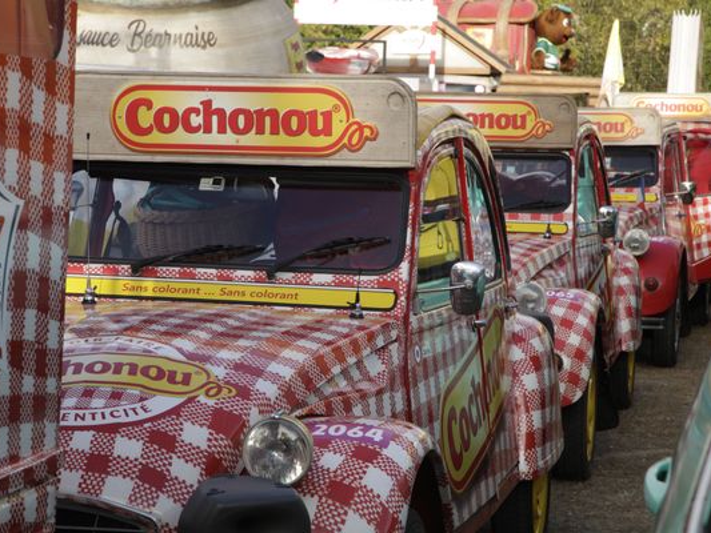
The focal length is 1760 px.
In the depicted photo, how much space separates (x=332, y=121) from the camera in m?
5.62

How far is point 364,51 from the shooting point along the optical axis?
10962 mm

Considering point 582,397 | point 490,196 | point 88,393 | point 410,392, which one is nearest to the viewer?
point 88,393

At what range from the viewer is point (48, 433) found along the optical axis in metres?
3.20

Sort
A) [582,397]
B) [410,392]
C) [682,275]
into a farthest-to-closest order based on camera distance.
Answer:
[682,275] > [582,397] > [410,392]

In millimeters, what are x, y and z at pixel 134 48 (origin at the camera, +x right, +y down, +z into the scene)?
(-983, -968, 7816)

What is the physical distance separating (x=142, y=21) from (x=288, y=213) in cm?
237

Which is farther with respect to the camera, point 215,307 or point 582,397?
point 582,397

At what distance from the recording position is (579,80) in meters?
31.1

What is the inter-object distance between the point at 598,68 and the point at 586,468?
4086 centimetres

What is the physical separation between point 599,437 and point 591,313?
175 centimetres

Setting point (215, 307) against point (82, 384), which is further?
point (215, 307)

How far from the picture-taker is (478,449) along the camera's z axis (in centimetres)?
604

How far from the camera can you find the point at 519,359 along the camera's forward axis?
6924mm

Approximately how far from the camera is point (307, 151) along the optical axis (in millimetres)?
5655

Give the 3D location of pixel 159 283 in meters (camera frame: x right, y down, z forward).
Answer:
(-0.63, 0.05, 5.65)

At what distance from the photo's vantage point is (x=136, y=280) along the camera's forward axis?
569 centimetres

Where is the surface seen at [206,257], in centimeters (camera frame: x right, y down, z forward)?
(-48, -3, 570)

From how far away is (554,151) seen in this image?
421 inches

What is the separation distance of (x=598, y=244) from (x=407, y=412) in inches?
235

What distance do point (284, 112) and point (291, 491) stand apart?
224cm

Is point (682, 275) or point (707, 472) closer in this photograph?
point (707, 472)

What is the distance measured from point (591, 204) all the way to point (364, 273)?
6.04 m
